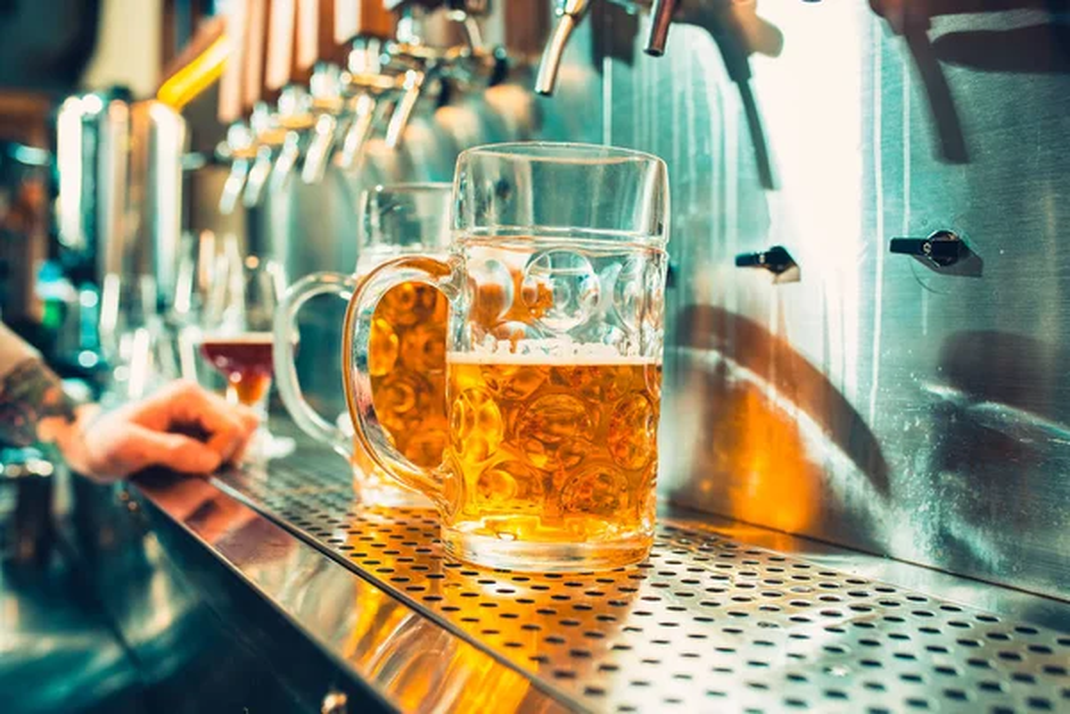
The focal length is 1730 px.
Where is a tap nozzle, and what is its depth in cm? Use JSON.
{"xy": [238, 165], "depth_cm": 163.6}
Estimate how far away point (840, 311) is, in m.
0.89
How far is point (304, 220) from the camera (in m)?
1.64
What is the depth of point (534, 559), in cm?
79.0
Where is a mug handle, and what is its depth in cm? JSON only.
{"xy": [362, 375], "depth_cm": 83.8}
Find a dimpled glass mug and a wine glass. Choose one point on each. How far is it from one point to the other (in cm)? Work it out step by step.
Dimpled glass mug: at (539, 357), depth: about 78.6 cm
Wine glass: at (245, 336), depth: about 129.3 cm
Offset across the image: about 21.9 cm
Depth offset = 129.3 - 78.6 = 50.7 cm
Distance = sqrt(offset across the image^2 + depth offset^2) = sqrt(21.9^2 + 50.7^2) = 55.2 cm
